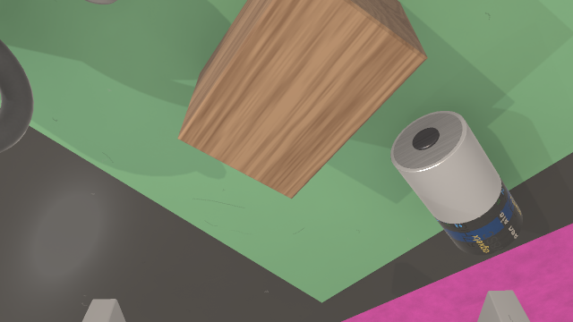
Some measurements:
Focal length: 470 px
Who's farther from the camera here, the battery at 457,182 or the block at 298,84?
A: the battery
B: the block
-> A: the battery
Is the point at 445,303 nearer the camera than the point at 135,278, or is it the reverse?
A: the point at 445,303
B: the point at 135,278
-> B: the point at 135,278
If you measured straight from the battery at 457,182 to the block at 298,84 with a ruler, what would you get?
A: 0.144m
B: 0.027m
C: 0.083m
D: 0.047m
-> C: 0.083m
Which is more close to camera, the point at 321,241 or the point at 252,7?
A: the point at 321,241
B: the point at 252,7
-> B: the point at 252,7
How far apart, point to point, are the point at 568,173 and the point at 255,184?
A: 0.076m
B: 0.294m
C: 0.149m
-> C: 0.149m
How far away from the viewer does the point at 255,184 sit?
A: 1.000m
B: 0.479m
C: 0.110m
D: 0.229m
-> D: 0.229m
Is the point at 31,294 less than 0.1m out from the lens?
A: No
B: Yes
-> A: No
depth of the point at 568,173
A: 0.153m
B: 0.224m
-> B: 0.224m
